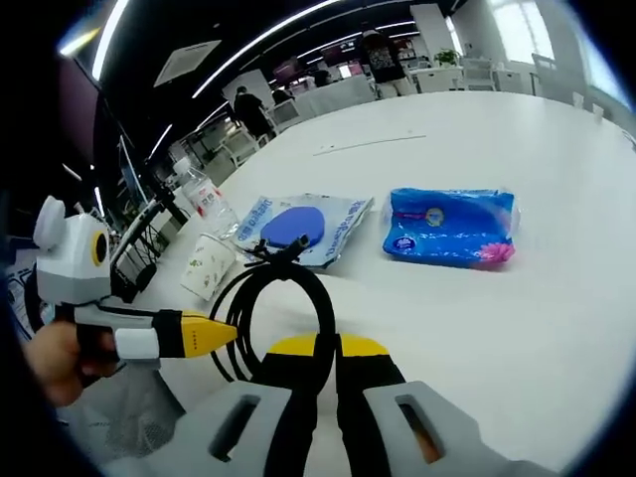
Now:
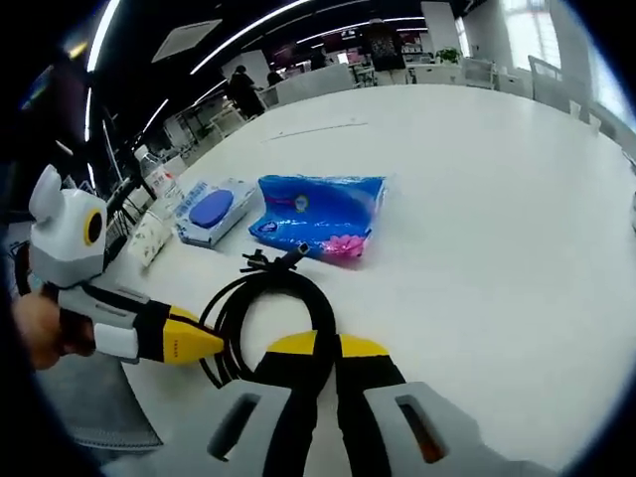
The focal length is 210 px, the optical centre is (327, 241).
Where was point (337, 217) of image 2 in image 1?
[474, 228]
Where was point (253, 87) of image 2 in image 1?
[260, 106]
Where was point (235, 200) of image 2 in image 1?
[327, 217]
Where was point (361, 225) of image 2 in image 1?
[497, 234]
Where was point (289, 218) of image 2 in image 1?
[424, 232]
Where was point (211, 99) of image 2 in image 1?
[213, 123]
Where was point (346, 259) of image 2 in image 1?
[494, 264]
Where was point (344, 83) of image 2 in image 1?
[364, 96]
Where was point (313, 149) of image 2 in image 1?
[388, 162]
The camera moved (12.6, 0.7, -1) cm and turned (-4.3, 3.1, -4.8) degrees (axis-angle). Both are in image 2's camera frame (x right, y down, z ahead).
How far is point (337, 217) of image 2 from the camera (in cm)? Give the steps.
Match in image 1: (474, 228)
Lens distortion: too large to triangulate
Depth by eye ≈ 18.3 cm
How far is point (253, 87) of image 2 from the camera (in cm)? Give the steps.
Match in image 1: (260, 106)
Lens distortion: too large to triangulate
Depth by eye ≈ 251.4 cm
